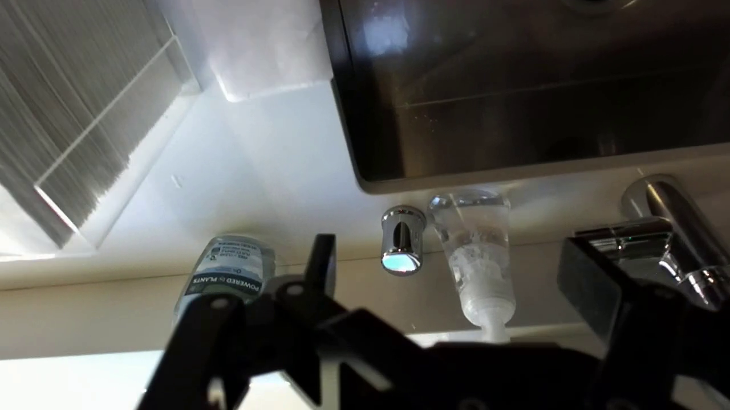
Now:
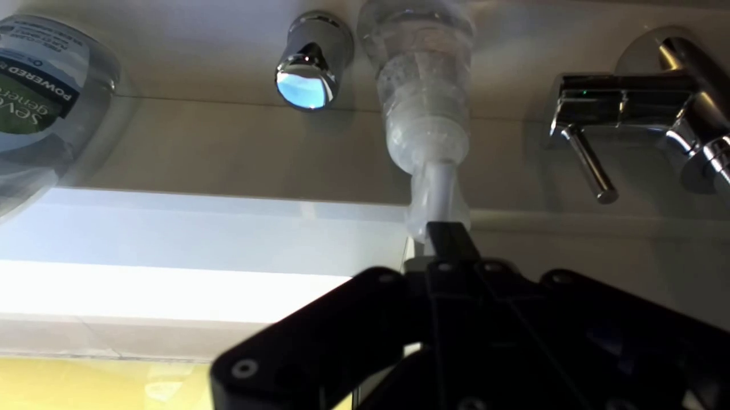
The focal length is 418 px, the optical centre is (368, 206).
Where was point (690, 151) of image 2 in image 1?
[676, 277]
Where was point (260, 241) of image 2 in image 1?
hidden
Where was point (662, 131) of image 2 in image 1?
[657, 260]
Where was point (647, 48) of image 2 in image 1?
[641, 188]
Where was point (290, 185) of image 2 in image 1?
[398, 323]
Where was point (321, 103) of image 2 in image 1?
[413, 268]
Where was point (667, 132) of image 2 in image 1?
[660, 261]
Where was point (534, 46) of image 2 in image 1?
[553, 199]
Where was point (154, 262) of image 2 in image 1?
hidden
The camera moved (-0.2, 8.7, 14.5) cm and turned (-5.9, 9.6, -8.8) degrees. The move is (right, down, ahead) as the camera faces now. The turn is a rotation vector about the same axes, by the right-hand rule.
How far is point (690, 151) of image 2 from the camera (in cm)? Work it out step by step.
In image 1: (676, 277)
Lens distortion: small
With the camera's turn undone = (676, 277) rotated by (5.9, -9.6, 8.8) degrees = (566, 265)
Disparity in x = 566 - 690 = -124 px
Pixels from centre = 566 - 368 = 198 px
Depth = (focal length * move right - pixels from centre * move ahead) / disparity = (418 * (-0.2) - 198 * 14.5) / (-124) = (-83.6 - 2871) / (-124) = -2954.6 / (-124) = 23.8 cm
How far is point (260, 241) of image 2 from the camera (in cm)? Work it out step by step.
In image 1: hidden, so can't triangulate
Depth by eye: about 31.9 cm
